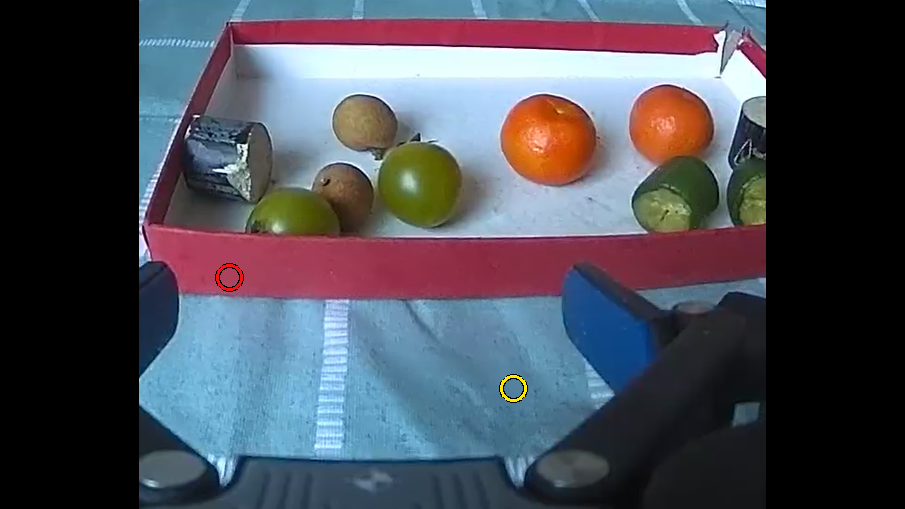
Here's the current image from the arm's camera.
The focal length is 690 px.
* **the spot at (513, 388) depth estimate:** 23.2 centimetres
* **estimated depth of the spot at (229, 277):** 24.5 centimetres
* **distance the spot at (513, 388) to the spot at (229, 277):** 10.9 centimetres
